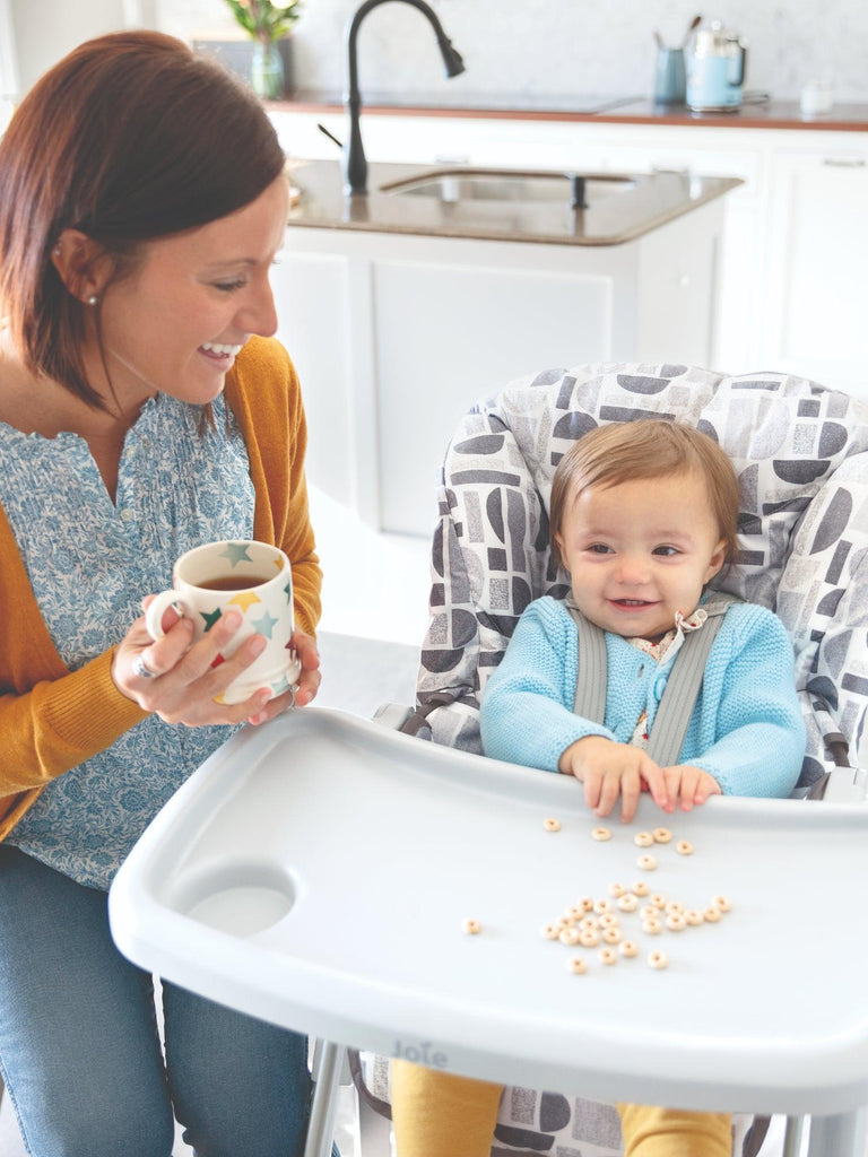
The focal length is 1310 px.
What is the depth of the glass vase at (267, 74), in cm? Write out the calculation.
Opposite edges: (267, 41), (267, 100)
Physical size ≈ 22.3 cm
Size in pixels = 100 - 41 = 59 px
Depth = focal length * physical size / size in pixels = 1310 * 22.3 / 59 = 495.1 cm
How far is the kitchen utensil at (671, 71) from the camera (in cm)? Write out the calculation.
Opposite edges: (669, 46), (669, 105)
Physical size ≈ 19.7 cm
Size in pixels = 105 - 46 = 59 px
Depth = focal length * physical size / size in pixels = 1310 * 19.7 / 59 = 437.4 cm
